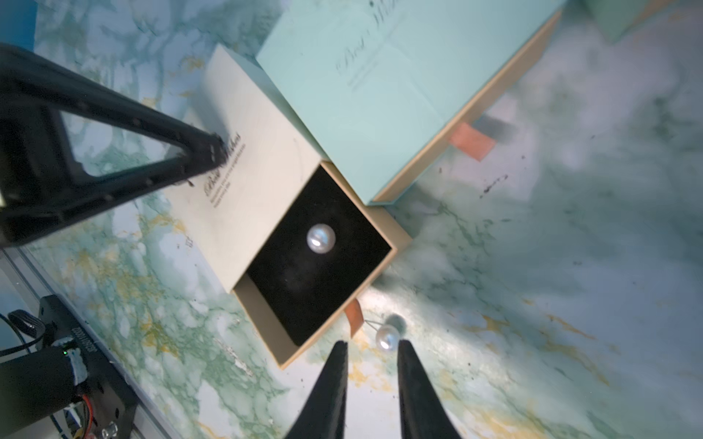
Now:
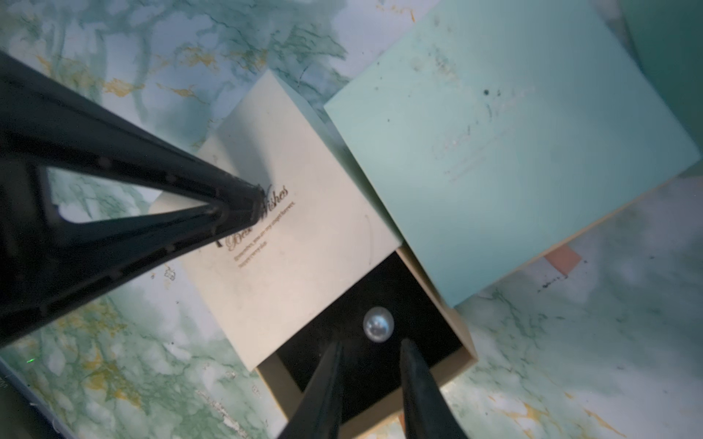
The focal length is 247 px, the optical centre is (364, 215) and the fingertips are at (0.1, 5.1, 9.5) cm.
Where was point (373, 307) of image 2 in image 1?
[315, 224]
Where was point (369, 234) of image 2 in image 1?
[298, 154]
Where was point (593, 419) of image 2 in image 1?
[557, 323]
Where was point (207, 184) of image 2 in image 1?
[167, 128]
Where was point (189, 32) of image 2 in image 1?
[186, 46]
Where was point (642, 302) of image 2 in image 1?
[590, 186]
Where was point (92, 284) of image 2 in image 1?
[92, 201]
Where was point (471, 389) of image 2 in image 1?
[430, 307]
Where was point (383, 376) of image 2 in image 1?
[334, 289]
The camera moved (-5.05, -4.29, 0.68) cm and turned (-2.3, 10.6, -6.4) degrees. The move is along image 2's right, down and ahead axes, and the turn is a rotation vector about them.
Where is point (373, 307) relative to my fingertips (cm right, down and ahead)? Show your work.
Match in image 1: (315, 224)
Lens distortion: small
Corrected for the turn = (315, 224) rotated by (2.3, -10.6, 6.4) degrees = (265, 206)
Parallax in x = 265 - 373 = -108 px
Pixels from centre = 265 - 364 = -99 px
Depth = (focal length × move right - pixels from centre × move ahead) / parallax = (247 × (-5.05) - (-99) × 0.68) / (-108) = (-1247.35 - (-67.32)) / (-108) = -1180.03 / (-108) = 10.9 cm
Right of the camera ≈ 0.4 cm
Down from the camera ≈ 3.8 cm
From the fingertips = (right, down, depth) - fingertips = (0.4, 3.8, 10.9) - (0.1, 5.1, 9.5) = (0.3, -1.3, 1.4) cm
Would the fingertips close on that exact spot? no
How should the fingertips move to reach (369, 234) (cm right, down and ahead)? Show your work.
Match in image 1: (298, 154)
Lens distortion: small
Corrected for the turn = (298, 154) rotated by (2.3, -10.6, 6.4) degrees = (253, 129)
Parallax in x = 253 - 369 = -116 px
Pixels from centre = 253 - 364 = -111 px
Depth = (focal length × move right - pixels from centre × move ahead) / parallax = (247 × (-5.05) - (-111) × 0.68) / (-116) = (-1247.35 - (-75.48)) / (-116) = -1171.87 / (-116) = 10.1 cm
Right of the camera = (x - centre x) × depth / focal length = (369 - 364) × 10.1 / 247 = 0.2 cm
Down from the camera = (y - centre y) × depth / focal length = (234 - 215) × 10.1 / 247 = 0.8 cm
From the fingertips = (right, down, depth) - fingertips = (0.2, 0.8, 10.1) - (0.1, 5.1, 9.5) = (0.1, -4.3, 0.6) cm
Would the fingertips close on that exact spot? no
